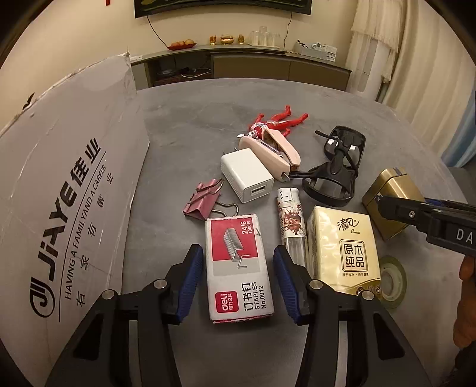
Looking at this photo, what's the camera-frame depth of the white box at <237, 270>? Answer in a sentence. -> Seen from the camera, the white box at <237, 270> lies at a depth of 4.1 in.
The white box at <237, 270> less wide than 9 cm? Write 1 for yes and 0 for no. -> 1
